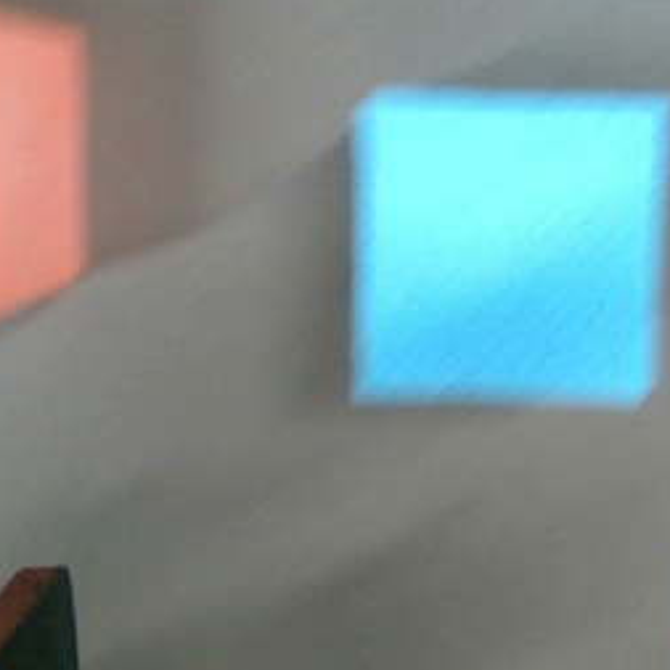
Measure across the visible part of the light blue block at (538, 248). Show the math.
Real size ≈ 5.9 cm
Endpoints: (355, 244), (660, 251)
Size in the image = √((660 − 355)² + (251 − 244)²) = 305 px
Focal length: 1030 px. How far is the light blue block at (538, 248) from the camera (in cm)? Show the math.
Depth = focal length × real size / size in the image = 1030 × 5.9 / 305 = 19.9 cm
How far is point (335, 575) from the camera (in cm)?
26.8
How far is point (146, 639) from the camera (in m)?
0.27
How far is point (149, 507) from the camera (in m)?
0.27
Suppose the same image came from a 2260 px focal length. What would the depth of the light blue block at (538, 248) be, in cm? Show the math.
Depth = focal length × real size / size in the image = 2260 × 5.9 / 305 = 43.7 cm
